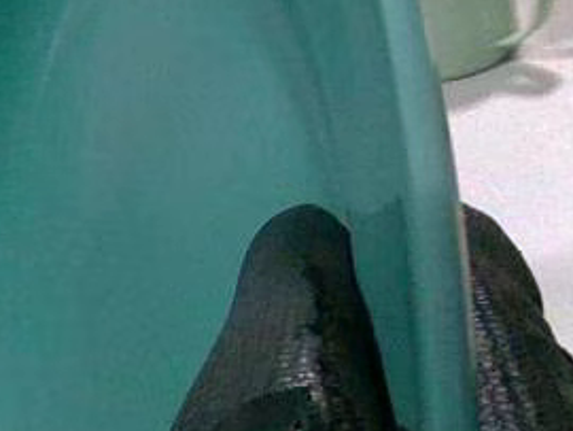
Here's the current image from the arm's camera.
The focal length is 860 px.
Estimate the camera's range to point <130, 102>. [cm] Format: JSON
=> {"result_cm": 14.4}
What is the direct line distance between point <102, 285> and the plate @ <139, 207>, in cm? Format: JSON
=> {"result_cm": 2.4}
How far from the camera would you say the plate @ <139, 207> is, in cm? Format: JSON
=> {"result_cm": 14.4}
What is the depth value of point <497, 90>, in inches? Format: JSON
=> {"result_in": 17.6}
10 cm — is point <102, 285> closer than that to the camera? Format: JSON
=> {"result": false}
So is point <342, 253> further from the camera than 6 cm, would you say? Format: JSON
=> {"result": true}
